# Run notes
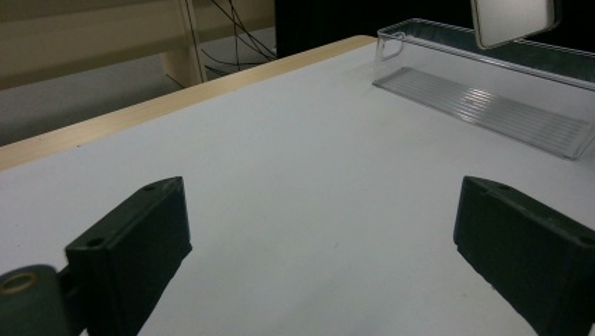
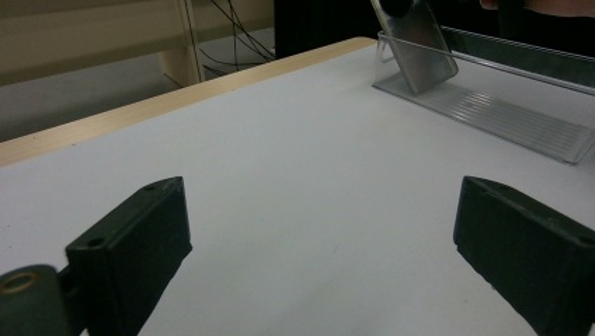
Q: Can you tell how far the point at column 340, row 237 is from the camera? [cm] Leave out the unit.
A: 23.7
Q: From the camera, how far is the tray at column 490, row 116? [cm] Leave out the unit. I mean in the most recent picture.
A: 36.6
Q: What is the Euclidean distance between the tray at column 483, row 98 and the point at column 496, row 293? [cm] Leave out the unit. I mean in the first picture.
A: 26.2
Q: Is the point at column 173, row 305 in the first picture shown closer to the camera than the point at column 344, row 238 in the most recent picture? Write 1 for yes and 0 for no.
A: 1
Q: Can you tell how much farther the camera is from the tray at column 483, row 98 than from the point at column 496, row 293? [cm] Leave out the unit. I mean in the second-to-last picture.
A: 17.3
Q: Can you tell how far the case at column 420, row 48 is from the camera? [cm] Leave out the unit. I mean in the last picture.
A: 37.6
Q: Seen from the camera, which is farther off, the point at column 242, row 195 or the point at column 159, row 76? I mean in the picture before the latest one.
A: point at column 159, row 76
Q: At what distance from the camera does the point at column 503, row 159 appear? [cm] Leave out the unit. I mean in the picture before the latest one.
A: 31.7
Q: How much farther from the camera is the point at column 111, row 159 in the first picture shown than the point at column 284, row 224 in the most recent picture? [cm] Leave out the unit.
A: 6.5
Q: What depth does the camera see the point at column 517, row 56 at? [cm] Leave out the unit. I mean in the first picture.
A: 35.6
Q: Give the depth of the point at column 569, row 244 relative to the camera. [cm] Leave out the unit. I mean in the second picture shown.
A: 6.1
